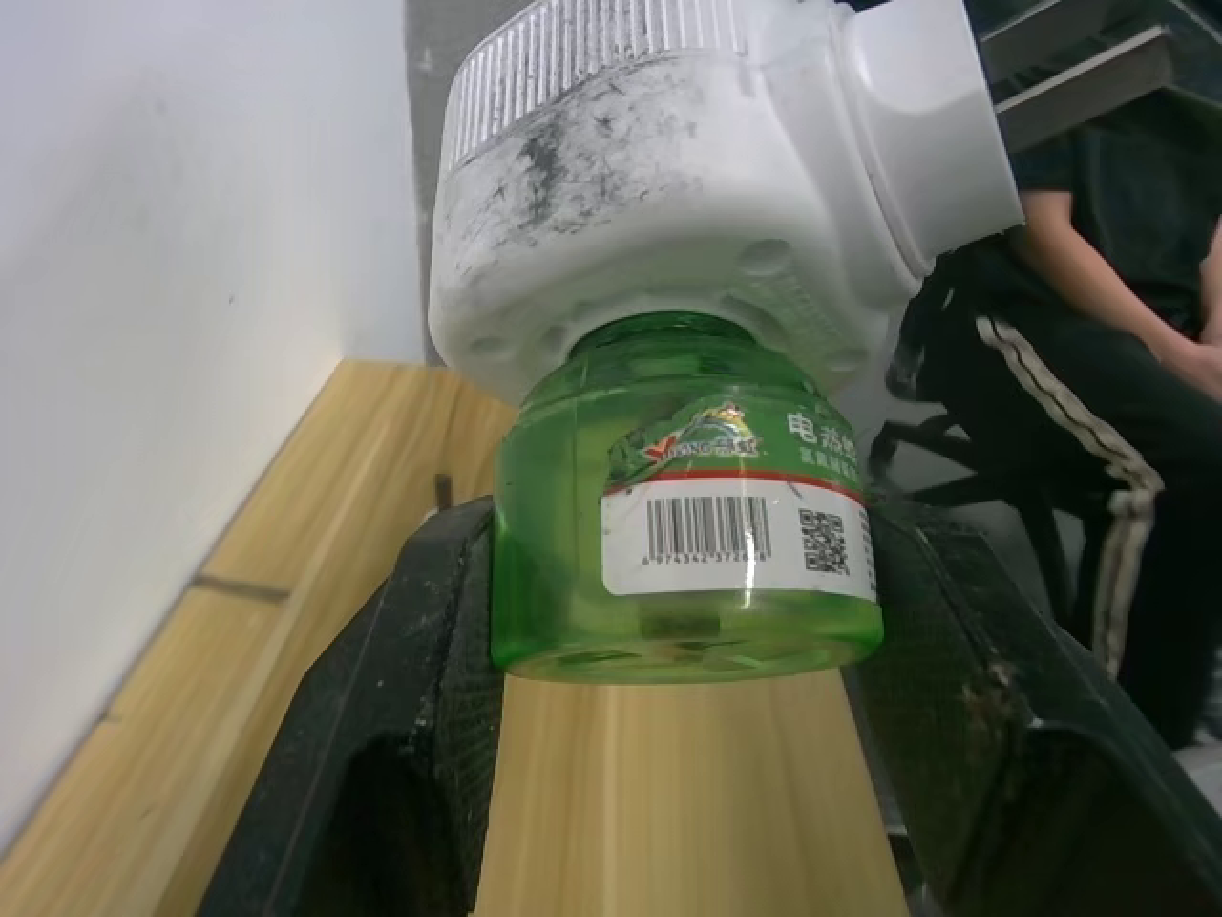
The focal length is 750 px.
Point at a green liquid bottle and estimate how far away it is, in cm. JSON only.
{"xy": [684, 524], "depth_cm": 6.8}
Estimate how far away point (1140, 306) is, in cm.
87.9
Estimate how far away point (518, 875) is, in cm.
25.0
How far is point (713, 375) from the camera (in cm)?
7.5
